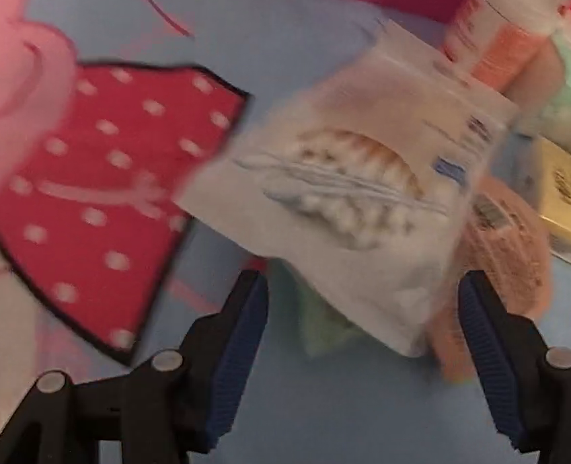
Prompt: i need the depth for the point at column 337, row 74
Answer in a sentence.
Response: Seen from the camera, the point at column 337, row 74 lies at a depth of 187 mm.

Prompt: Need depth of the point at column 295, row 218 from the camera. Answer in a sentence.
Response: The point at column 295, row 218 has a depth from the camera of 122 mm.

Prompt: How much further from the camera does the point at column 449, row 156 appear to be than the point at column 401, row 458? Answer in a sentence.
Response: In this image, the point at column 449, row 156 is behind the point at column 401, row 458 by roughly 25 mm.

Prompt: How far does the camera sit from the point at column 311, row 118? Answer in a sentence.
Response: The camera is separated from the point at column 311, row 118 by 148 mm.

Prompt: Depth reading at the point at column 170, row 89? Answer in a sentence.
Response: Looking through the camera, the point at column 170, row 89 is about 166 mm away.

